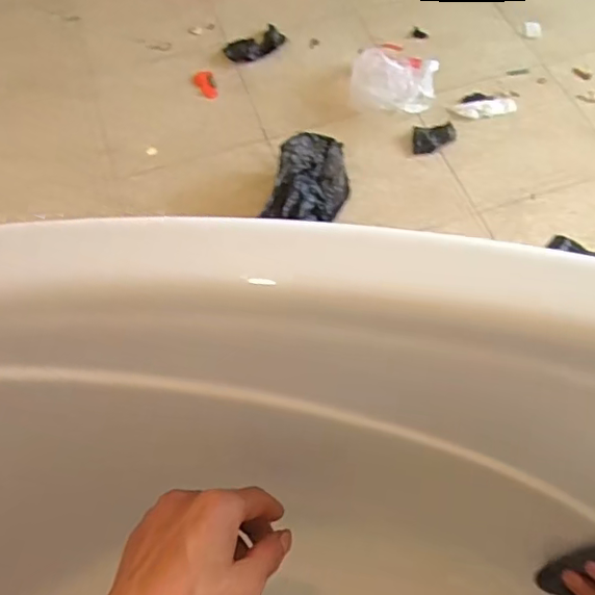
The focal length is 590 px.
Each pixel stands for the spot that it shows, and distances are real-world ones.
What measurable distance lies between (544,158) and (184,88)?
27.75 inches

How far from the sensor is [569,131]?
1.12 metres

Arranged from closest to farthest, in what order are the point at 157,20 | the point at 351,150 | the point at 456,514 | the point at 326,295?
the point at 326,295, the point at 456,514, the point at 351,150, the point at 157,20

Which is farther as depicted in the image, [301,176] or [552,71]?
[552,71]

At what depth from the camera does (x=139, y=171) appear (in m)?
1.09

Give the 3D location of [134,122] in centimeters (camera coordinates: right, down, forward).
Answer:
(-31.4, -33.9, 114.6)

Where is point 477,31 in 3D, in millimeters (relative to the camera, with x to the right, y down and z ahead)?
(382, -563, 1256)

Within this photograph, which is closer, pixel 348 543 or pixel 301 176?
pixel 348 543

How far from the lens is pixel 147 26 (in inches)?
50.45

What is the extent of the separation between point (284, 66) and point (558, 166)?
1.882ft

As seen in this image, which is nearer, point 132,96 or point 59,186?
point 59,186

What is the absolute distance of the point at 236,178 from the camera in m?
1.09

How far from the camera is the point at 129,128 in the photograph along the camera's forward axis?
1136 mm

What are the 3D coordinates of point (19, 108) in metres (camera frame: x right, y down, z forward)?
(-0.559, -0.380, 1.193)

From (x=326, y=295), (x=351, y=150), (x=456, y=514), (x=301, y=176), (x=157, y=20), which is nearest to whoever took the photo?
(x=326, y=295)

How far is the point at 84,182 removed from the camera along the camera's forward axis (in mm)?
1072

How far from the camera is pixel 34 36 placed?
128.8 centimetres

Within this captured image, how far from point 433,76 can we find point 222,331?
32.20 inches

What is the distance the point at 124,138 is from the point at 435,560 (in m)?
0.90

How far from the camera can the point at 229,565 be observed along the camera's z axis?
340 mm

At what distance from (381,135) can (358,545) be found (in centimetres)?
74.7

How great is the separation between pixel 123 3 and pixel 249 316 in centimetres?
107.2

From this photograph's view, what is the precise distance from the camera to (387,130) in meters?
1.13
